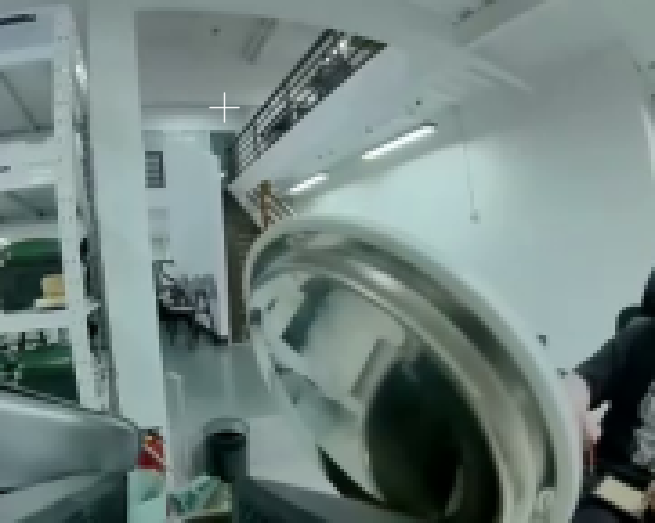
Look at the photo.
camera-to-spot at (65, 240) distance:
70 cm
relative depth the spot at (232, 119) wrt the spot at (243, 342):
416 cm
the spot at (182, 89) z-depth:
649 cm
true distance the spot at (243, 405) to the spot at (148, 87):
707 cm
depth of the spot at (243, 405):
208 cm
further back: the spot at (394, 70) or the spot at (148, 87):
the spot at (148, 87)
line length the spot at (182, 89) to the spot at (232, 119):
145 cm
